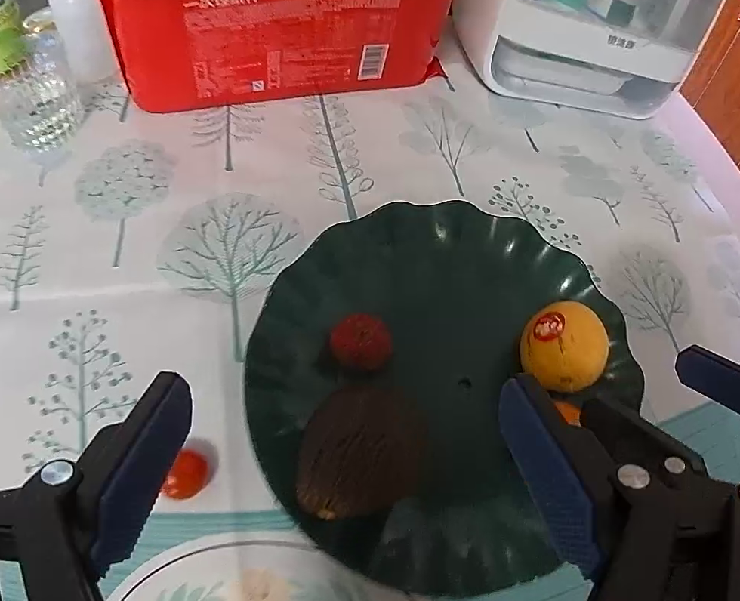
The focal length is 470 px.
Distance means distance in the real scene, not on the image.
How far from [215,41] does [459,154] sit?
8.51 inches

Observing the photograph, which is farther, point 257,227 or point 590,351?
point 257,227

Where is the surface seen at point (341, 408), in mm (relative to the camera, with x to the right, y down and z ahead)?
(-12, 49, 206)

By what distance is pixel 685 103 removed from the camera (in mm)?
491

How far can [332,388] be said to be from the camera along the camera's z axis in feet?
0.835

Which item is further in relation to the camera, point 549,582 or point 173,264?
point 173,264

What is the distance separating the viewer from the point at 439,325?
28.3cm

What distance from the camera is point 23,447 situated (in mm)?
213

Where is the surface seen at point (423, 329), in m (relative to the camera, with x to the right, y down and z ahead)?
(0.033, 0.018, 0.280)

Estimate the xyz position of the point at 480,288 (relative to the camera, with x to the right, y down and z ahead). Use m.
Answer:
(0.072, -0.007, 0.296)

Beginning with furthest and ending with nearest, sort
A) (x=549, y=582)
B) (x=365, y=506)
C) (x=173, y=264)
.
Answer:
(x=173, y=264)
(x=549, y=582)
(x=365, y=506)

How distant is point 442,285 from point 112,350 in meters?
0.212

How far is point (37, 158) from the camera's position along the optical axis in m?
0.315

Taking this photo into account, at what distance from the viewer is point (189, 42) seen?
0.287m

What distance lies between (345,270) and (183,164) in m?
0.163

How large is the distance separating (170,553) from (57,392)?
0.119 meters

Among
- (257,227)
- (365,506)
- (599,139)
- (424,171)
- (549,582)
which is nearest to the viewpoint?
(365,506)

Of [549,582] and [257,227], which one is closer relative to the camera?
[549,582]

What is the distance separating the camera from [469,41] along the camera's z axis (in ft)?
1.325

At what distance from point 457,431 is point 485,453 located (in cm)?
2.2

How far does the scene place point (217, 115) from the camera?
14.14 inches

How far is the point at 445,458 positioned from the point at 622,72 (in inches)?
15.99

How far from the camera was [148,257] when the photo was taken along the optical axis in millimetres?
287
